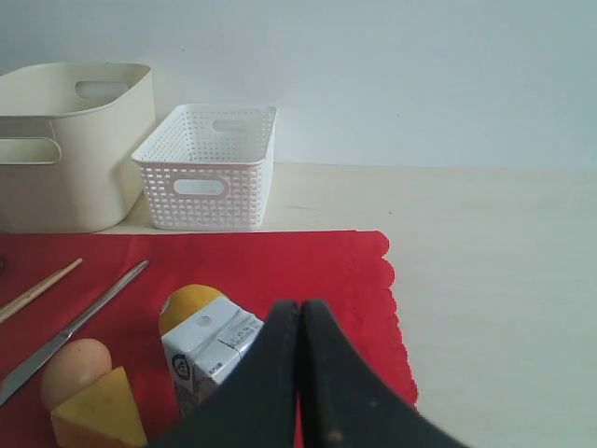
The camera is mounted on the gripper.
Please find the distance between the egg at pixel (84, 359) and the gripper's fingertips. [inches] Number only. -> 10
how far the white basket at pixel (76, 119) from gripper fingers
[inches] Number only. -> 16
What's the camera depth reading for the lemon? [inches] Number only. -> 13
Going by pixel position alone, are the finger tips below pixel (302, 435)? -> no
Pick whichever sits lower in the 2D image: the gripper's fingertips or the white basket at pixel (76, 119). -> the gripper's fingertips
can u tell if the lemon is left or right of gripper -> left
